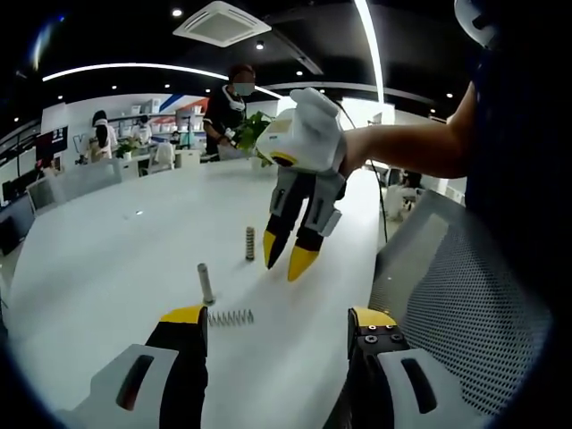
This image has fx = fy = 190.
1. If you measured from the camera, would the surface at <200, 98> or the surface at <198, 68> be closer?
The surface at <198, 68>.
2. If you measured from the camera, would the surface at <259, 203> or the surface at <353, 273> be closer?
The surface at <353, 273>.
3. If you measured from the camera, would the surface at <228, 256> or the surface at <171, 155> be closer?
The surface at <228, 256>.
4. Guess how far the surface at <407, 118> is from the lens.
~3.79 meters.
